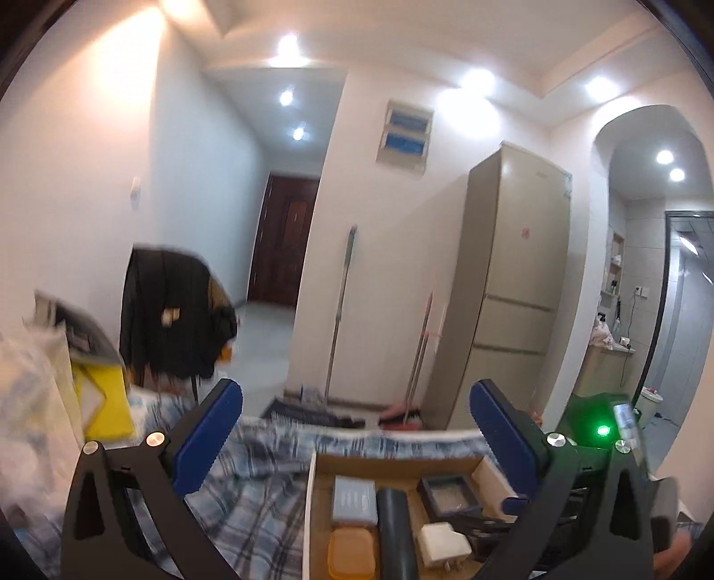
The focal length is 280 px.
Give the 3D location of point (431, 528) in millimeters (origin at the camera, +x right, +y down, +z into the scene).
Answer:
(77, 234, 202)

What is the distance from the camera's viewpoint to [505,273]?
1197 millimetres

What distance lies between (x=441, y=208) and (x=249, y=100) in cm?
227.3

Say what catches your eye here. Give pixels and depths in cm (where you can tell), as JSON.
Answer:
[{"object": "fridge", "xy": [509, 286], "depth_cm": 120.6}, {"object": "jacket-draped chair", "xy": [174, 312], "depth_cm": 111.6}, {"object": "adapter", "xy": [444, 544]}]

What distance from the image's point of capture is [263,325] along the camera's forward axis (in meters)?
3.29

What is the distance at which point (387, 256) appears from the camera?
1651 mm

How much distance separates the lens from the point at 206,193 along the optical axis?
2.30 m

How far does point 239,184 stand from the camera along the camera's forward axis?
302.2 cm

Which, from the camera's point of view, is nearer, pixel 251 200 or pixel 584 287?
pixel 584 287

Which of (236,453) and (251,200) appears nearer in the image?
(236,453)

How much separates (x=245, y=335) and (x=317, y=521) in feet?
9.41

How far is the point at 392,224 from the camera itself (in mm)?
1628

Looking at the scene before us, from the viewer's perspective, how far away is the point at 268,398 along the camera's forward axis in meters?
1.71

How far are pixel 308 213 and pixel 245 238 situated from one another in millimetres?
1056

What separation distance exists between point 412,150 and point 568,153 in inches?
49.16

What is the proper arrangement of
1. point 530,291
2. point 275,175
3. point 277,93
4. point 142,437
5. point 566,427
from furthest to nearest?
1. point 275,175
2. point 277,93
3. point 566,427
4. point 530,291
5. point 142,437

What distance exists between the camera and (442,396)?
1495 millimetres

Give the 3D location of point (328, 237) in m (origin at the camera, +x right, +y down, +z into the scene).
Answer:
(-0.169, -0.386, 1.625)
